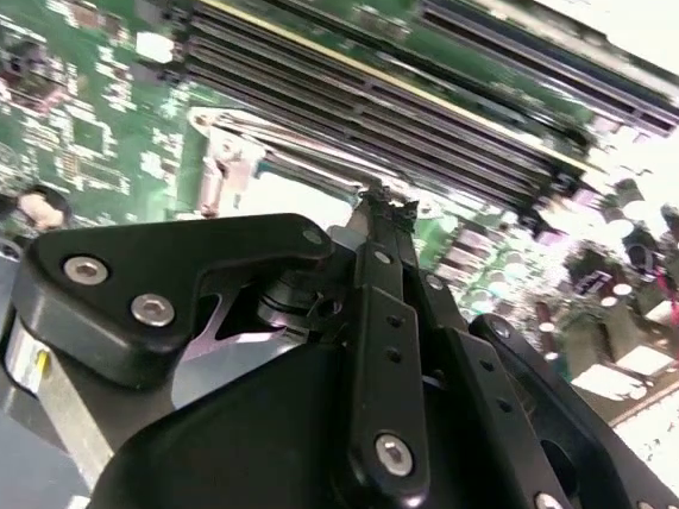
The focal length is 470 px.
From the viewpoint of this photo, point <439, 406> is nine centimetres away.
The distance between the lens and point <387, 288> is eleven centimetres.
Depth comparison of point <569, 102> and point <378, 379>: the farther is point <569, 102>.
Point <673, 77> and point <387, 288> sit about twelve centimetres from each other.
